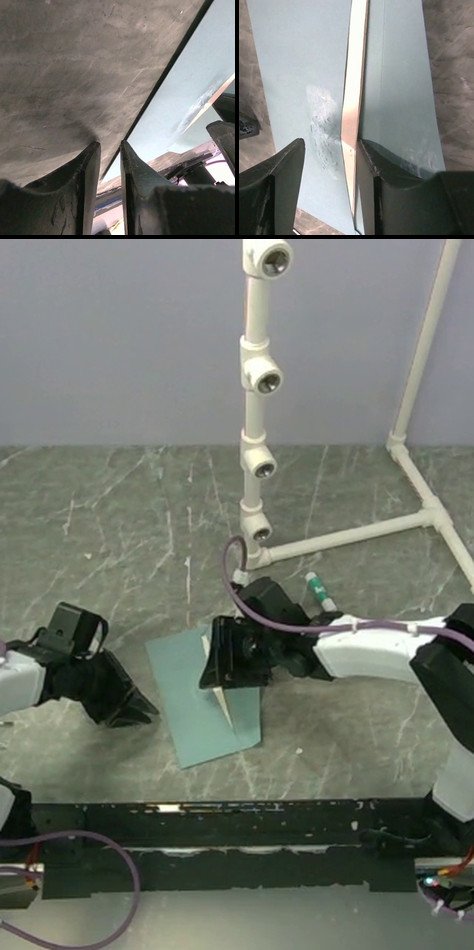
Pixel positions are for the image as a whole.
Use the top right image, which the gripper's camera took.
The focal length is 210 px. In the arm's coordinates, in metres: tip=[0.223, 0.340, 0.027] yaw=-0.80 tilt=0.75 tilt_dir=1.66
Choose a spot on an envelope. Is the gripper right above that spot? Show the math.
Envelope: pixel (293, 73)
Spot straight below the gripper: (340, 136)
Gap right in the image ~ -0.044 m
Gap up in the image ~ 0.041 m
Image right, in the arm's axes = (cos(yaw), sin(yaw)) = (cos(-0.80), sin(-0.80)) = (0.697, -0.717)
Image up, in the arm's axes = (-sin(yaw), cos(yaw)) = (0.717, 0.697)
Move = gap right * image right + gap up * image up = -0.044 * (0.697, -0.717) + 0.041 * (0.717, 0.697) = (-0.001, 0.060) m
New position = tip + move = (0.223, 0.340) + (-0.001, 0.060) = (0.222, 0.400) m
Distance to move = sqrt((-0.001)**2 + 0.060**2) = 0.060 m
Lined up (within 0.02 m)? 0.060 >= 0.02, so no
